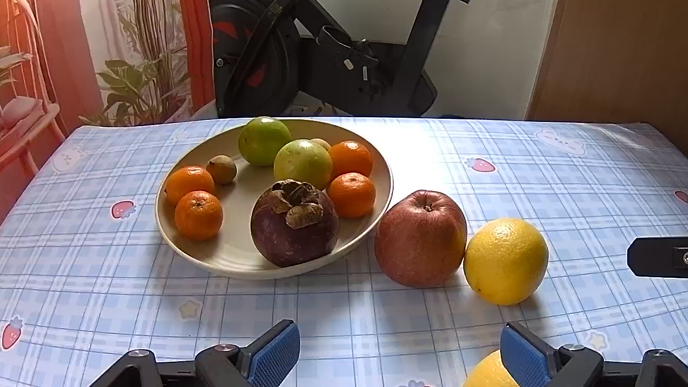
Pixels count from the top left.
Input: Where along the depth axis is the red apple at (420, 241), counting from the camera? (in centimetres) Use a full sentence.
Output: Seen from the camera, the red apple at (420, 241) lies at a depth of 23.4 cm.
Input: How broad is the red apple at (420, 241)? (in centimetres) Use a full sentence.
Output: The physical width of the red apple at (420, 241) comes out to 5.6 cm.
Input: I'm about to grab the lemon at (505, 265). How wide is it? (in centimetres) Use a full sentence.
Output: The estimated width of the lemon at (505, 265) is 5.3 cm.
Input: how far away is the exercise bike from the camera in this shot
(in centimetres) Use a full sentence.
Output: Seen from the camera, the exercise bike lies at a depth of 104.2 cm.
